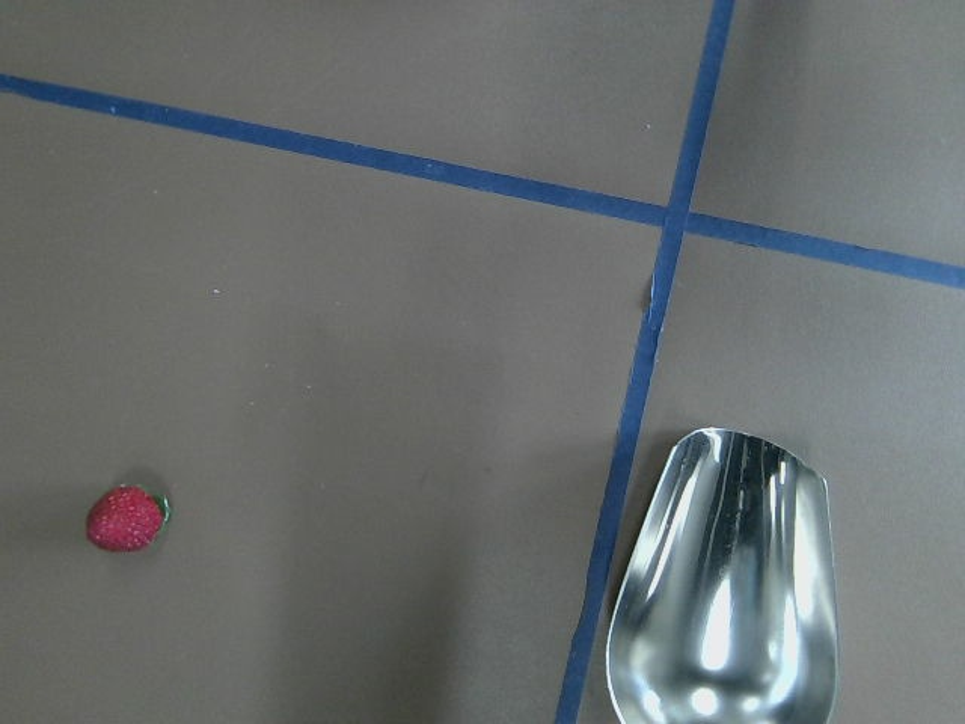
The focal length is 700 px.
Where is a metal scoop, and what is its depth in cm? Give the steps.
Pixel: (724, 590)
Edge pixels: (623, 576), (833, 576)
Size in pixels = 833 - 623 = 210 px
Real size: about 9.5 cm
Depth = focal length * real size / size in pixels = 700 * 9.5 / 210 = 31.7 cm
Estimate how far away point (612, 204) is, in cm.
33.8
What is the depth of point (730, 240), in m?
0.334
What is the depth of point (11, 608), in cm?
34.9
